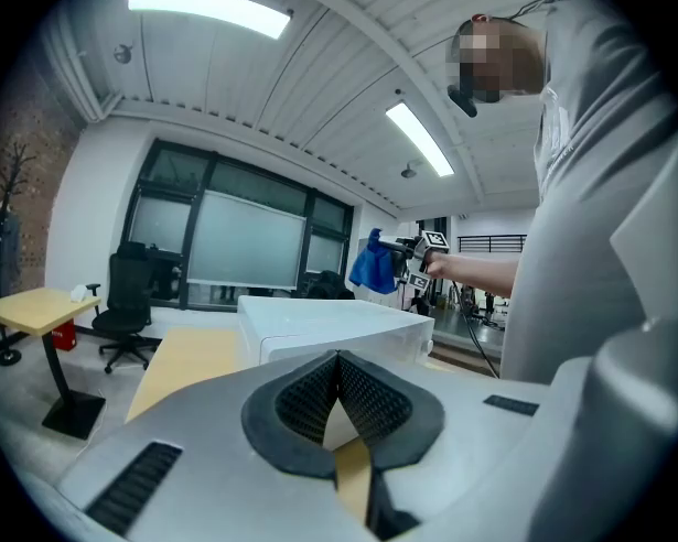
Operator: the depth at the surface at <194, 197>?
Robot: About 173 centimetres
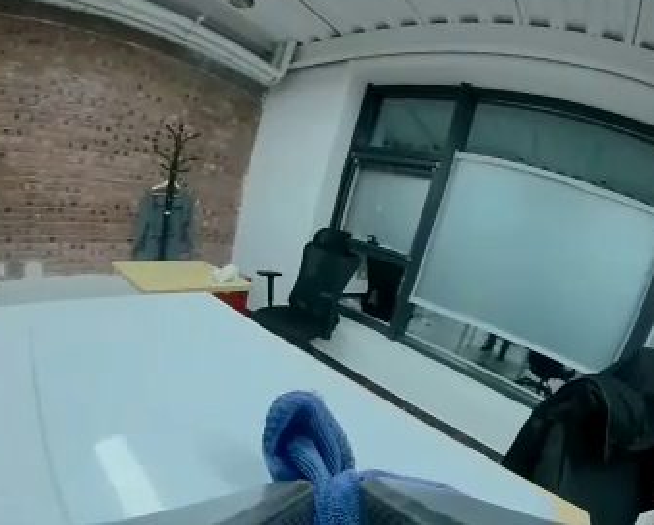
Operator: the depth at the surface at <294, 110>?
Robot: About 305 centimetres
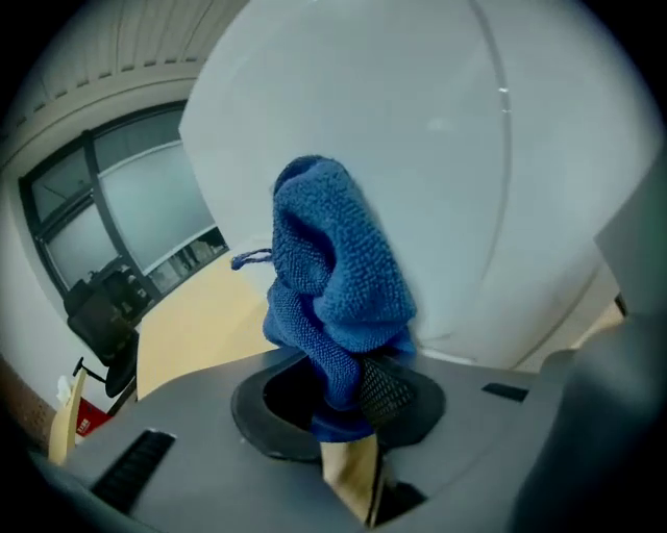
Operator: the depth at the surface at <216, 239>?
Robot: About 199 centimetres
